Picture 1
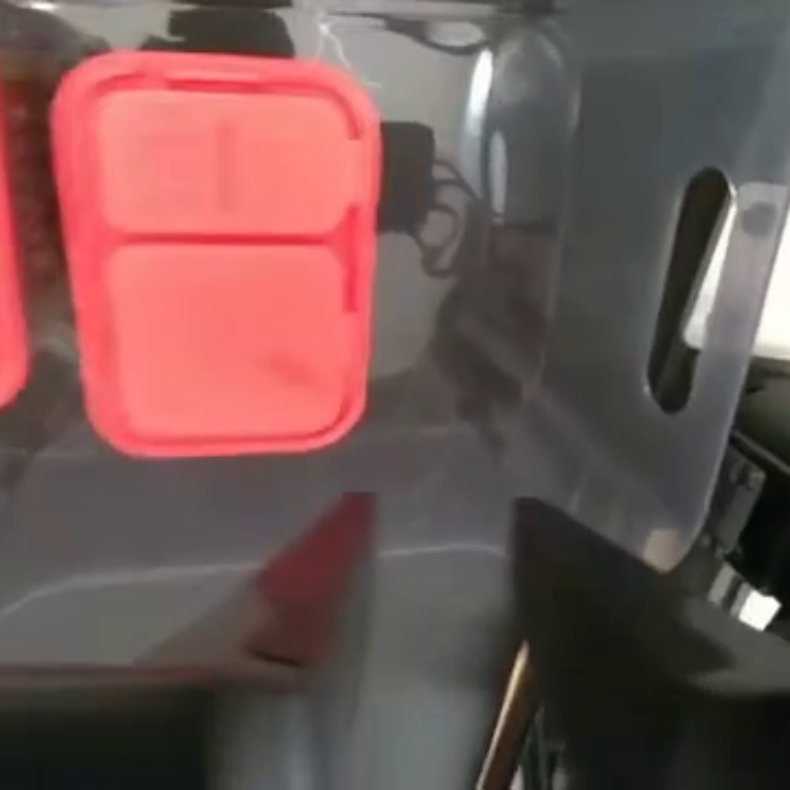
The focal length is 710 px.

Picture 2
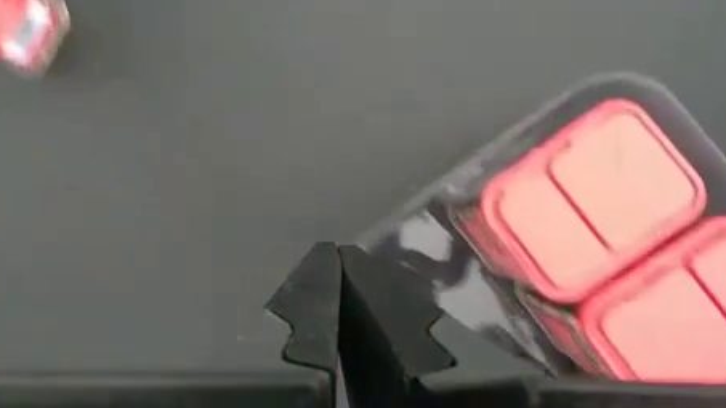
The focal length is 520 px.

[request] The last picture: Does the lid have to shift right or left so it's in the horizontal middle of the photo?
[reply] left
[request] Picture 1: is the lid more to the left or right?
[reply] left
